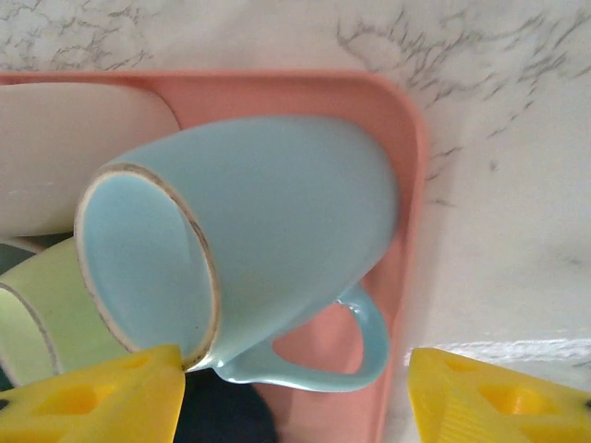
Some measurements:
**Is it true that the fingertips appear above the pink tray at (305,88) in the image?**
no

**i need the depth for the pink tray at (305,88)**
approx. 16.7 cm

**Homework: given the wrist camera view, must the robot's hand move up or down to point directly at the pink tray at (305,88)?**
up

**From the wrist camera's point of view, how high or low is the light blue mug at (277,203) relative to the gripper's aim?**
up by 3.6 cm

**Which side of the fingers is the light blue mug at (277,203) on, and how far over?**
left by 0.6 cm

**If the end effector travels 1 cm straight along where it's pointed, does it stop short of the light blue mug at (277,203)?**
yes

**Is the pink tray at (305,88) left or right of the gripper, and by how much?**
right by 0.3 cm

